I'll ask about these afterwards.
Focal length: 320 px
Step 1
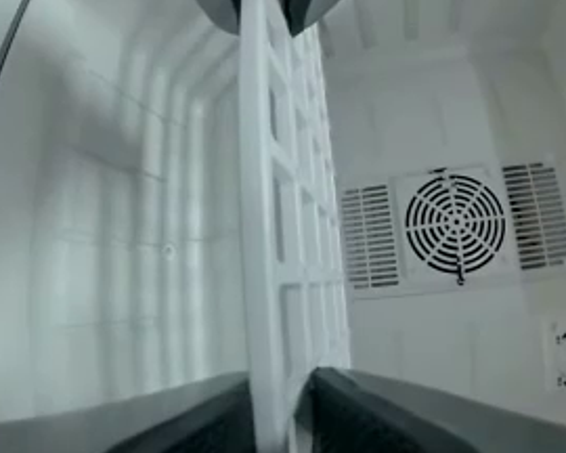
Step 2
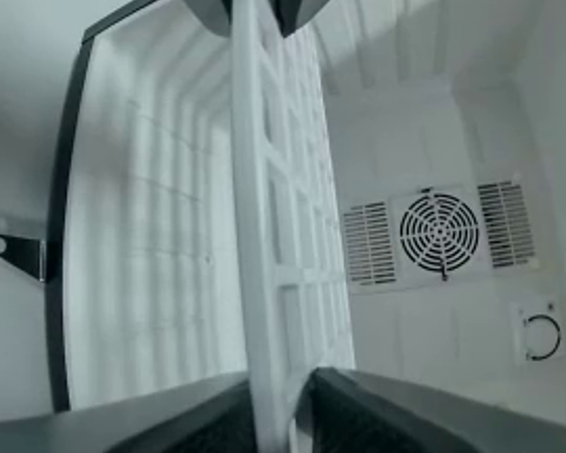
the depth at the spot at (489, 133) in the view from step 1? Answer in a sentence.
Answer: The z-distance from the camera to the spot at (489, 133) in the view from step 1 is 23.4cm.
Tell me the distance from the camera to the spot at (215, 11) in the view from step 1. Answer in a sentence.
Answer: The spot at (215, 11) in the view from step 1 is at a depth of 10.3cm.
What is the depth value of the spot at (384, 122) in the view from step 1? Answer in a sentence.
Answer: The estimated depth of the spot at (384, 122) in the view from step 1 from the camera is 26.8cm.
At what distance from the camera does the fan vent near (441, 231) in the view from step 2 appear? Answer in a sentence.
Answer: The estimated depth of the fan vent near (441, 231) in the view from step 2 from the camera is 30.2cm.
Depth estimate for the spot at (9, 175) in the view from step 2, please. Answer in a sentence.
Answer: The camera sees the spot at (9, 175) in the view from step 2 at a depth of 19.5cm.
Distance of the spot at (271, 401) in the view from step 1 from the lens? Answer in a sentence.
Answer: From where the picture was taken, the spot at (271, 401) in the view from step 1 is about 8.0cm away.
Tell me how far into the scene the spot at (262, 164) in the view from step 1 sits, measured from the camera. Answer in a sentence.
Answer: In camera coordinates, the spot at (262, 164) in the view from step 1 has a depth of 8.9cm.
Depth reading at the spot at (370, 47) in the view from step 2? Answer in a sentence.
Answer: The camera's distance to the spot at (370, 47) in the view from step 2 comes out to 27.3cm.
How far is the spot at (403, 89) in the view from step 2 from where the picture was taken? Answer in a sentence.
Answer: Relative to the camera, the spot at (403, 89) in the view from step 2 sits at a depth of 33.1cm.
